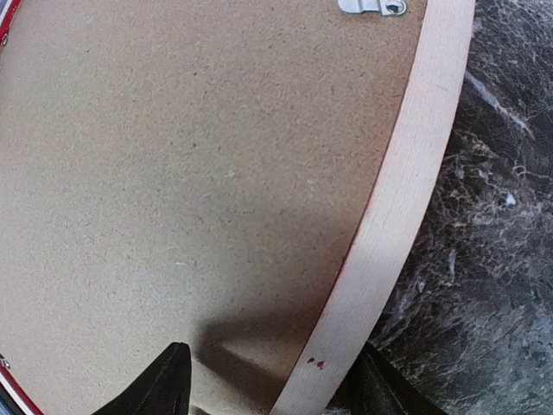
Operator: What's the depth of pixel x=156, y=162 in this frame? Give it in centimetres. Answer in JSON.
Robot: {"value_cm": 11}
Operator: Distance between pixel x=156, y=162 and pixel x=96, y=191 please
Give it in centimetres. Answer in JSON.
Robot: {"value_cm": 3}
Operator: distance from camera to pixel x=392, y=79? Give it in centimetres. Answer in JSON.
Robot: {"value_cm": 9}
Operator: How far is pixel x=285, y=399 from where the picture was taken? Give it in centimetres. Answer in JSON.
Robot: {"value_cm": 9}
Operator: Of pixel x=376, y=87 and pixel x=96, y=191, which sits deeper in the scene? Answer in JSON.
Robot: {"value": "pixel x=96, y=191"}
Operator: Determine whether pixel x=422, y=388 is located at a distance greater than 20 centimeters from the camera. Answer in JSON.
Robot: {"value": false}
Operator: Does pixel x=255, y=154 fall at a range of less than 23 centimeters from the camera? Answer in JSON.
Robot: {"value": true}
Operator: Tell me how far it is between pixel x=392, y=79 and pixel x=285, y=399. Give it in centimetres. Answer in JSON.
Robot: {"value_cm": 11}
